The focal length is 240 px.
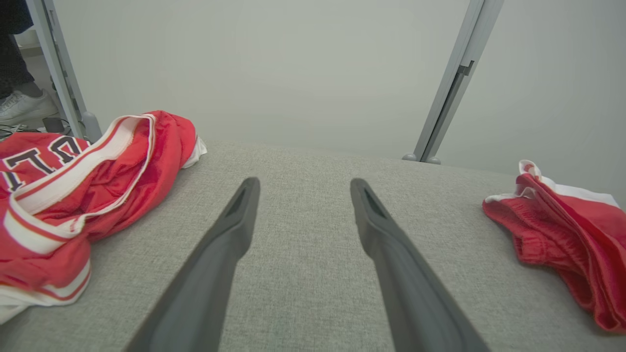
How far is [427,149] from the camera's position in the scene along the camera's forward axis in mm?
687

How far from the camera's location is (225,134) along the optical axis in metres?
0.699

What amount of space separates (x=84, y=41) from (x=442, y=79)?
918 millimetres

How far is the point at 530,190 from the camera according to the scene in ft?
0.758

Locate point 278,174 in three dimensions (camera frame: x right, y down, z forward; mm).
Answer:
(-43, 7, 304)

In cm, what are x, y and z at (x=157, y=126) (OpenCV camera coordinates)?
(-17.3, -4.8, 26.5)

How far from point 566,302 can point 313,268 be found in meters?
0.211

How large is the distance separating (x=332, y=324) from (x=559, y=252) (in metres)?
0.205

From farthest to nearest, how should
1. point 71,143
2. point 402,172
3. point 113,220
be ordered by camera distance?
point 402,172, point 71,143, point 113,220

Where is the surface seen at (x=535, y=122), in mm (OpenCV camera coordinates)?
(585, -124, 603)

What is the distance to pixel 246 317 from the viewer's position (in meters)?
0.157

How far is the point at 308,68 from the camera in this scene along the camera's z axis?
586mm

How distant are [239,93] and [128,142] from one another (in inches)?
16.47

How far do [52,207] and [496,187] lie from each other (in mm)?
507

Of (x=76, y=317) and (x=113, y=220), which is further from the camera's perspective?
(x=113, y=220)

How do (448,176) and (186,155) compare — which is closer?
(186,155)

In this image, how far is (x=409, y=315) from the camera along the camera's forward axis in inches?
2.23

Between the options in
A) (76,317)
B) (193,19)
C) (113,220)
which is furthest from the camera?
(193,19)

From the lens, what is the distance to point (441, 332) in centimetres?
5.2

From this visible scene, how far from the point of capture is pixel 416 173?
0.352 meters

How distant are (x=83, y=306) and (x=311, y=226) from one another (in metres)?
0.176

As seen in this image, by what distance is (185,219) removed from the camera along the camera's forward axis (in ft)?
0.732

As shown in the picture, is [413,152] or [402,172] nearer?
[402,172]
